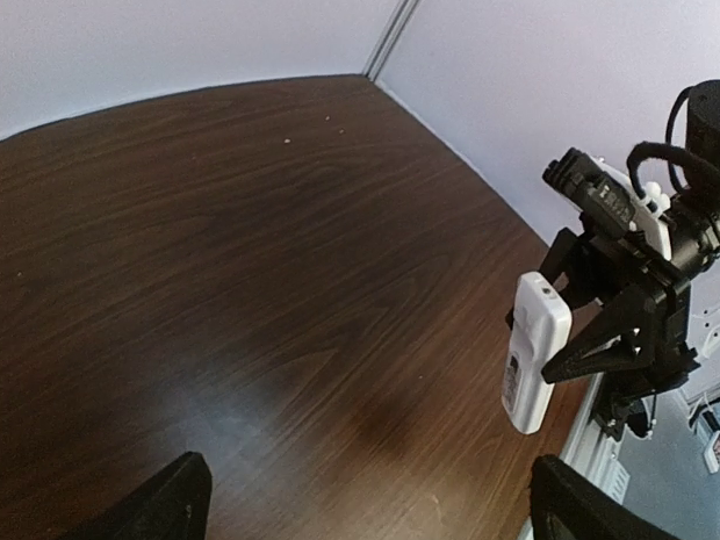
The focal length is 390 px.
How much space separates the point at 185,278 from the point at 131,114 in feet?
0.892

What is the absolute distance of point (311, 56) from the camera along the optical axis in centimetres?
65.8

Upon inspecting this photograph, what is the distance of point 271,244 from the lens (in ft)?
1.316

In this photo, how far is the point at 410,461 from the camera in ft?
1.047

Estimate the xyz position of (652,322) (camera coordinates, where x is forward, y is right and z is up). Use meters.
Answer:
(0.179, 0.166, -0.029)

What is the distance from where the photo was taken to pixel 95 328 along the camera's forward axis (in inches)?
10.70

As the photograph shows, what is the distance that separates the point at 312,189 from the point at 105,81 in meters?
0.332

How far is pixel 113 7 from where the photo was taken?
1.115ft

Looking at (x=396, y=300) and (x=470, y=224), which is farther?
(x=470, y=224)

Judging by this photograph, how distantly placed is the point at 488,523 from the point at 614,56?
704 millimetres

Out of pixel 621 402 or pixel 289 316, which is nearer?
pixel 289 316

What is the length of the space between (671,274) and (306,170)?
0.426m

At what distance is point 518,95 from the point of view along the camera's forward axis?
2.101 ft

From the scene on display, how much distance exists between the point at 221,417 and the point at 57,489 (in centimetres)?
14.4

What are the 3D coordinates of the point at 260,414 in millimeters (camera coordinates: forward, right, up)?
(294, -80, -115)

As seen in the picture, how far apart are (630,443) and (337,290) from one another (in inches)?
19.13

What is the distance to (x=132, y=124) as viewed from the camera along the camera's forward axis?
0.419 meters

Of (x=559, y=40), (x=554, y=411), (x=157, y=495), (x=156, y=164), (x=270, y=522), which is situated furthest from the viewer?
(x=559, y=40)

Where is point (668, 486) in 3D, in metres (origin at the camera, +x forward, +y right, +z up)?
(0.425, 0.496, -0.345)

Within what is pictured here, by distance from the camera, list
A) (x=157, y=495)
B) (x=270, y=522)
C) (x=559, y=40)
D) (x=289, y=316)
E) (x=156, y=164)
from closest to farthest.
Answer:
(x=157, y=495) → (x=270, y=522) → (x=289, y=316) → (x=156, y=164) → (x=559, y=40)

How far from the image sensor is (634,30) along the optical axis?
45.3 centimetres

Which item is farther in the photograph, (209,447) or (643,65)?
(643,65)

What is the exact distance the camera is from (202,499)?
0.088 m
